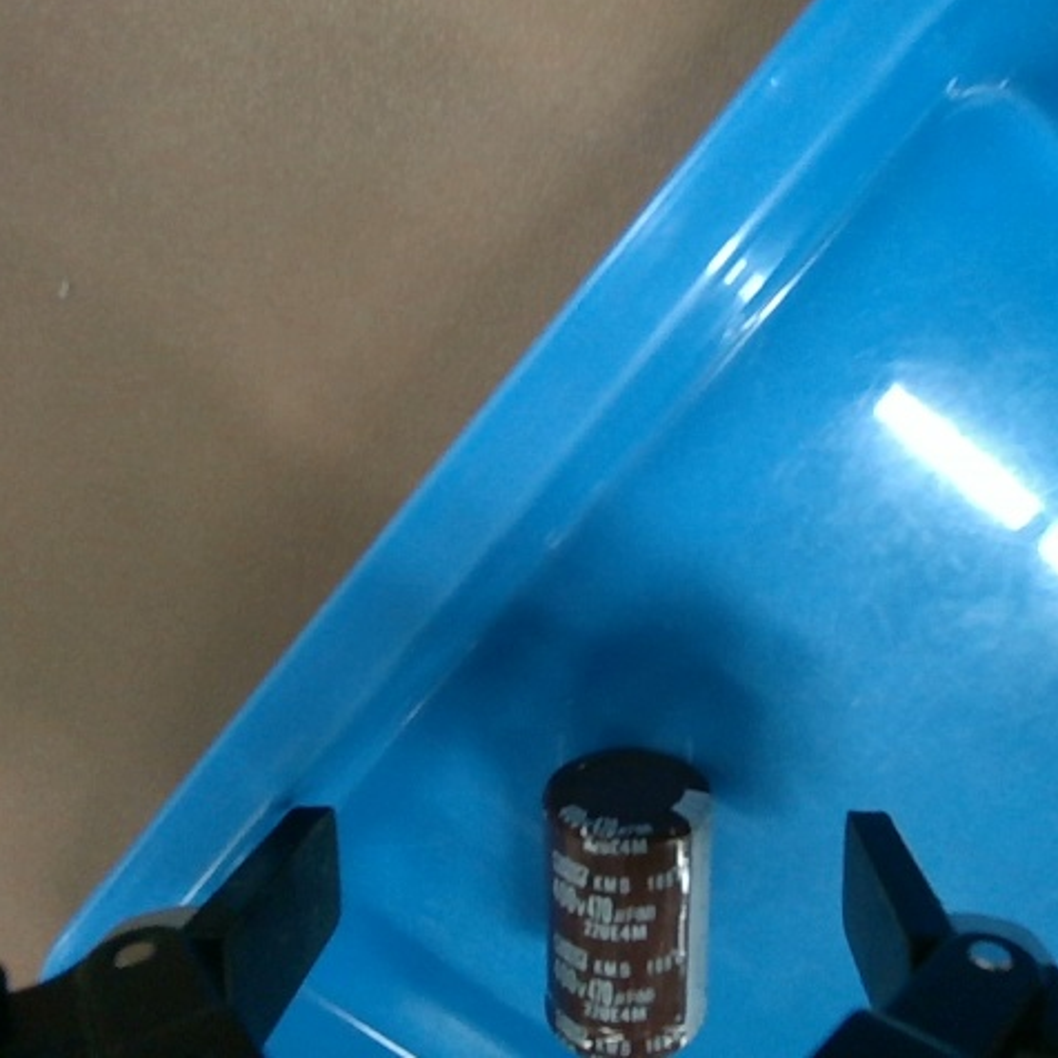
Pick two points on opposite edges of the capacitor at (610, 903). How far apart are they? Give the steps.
True size ≈ 2.7 cm
Edge pixels: (550, 903), (707, 903)
Size in pixels = 707 - 550 = 157 px
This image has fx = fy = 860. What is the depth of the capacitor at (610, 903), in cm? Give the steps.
Distance from the camera = focal length · true size / size in pixels = 860 · 2.7 / 157 = 14.8 cm
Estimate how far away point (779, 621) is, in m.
0.158
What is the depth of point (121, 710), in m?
0.161
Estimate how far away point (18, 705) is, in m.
0.160
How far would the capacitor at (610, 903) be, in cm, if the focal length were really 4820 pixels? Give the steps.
Distance from the camera = focal length · true size / size in pixels = 4820 · 2.7 / 157 = 82.9 cm
